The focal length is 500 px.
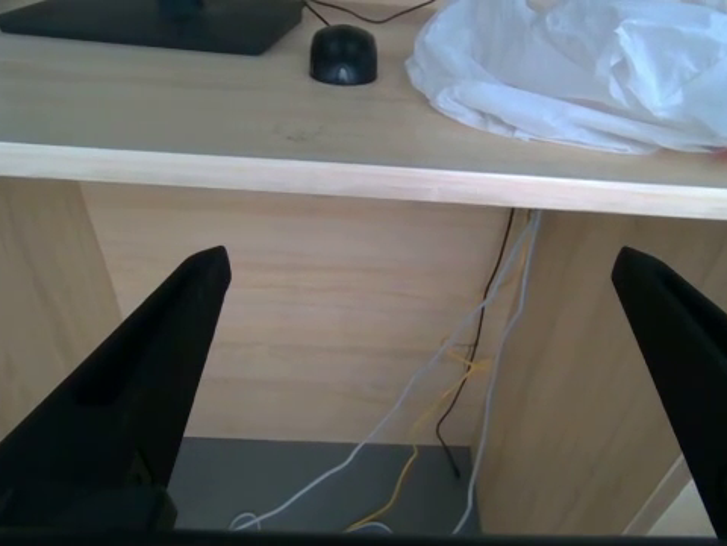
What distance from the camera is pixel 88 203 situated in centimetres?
88.4

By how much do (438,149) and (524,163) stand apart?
0.053 metres

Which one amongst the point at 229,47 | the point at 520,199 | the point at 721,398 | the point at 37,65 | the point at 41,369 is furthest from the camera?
the point at 41,369

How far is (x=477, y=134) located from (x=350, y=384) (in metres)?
0.892

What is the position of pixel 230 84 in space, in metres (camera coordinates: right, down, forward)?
(-0.099, -0.140, 0.373)

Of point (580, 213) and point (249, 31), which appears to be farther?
point (580, 213)

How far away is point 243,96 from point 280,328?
0.733m

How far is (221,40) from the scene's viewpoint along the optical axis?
453 millimetres

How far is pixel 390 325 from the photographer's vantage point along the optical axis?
1024 mm

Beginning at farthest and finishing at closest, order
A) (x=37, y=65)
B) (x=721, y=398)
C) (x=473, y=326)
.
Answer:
1. (x=473, y=326)
2. (x=37, y=65)
3. (x=721, y=398)

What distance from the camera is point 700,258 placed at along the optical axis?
0.440m

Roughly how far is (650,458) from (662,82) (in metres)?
0.417

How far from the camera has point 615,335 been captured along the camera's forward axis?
1.908 ft

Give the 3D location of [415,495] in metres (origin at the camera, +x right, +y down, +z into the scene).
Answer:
(0.123, 0.526, 1.139)

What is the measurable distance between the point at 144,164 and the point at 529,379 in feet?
2.456

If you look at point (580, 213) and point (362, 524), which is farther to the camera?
point (362, 524)

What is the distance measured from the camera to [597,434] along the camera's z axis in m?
0.612

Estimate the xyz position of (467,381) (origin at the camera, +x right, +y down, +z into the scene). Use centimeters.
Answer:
(23.4, 24.6, 109.0)

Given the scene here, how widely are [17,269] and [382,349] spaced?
26.02 inches

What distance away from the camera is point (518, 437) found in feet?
2.923

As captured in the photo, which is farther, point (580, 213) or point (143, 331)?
point (580, 213)

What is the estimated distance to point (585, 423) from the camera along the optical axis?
2.114 ft

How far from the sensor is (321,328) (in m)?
1.036
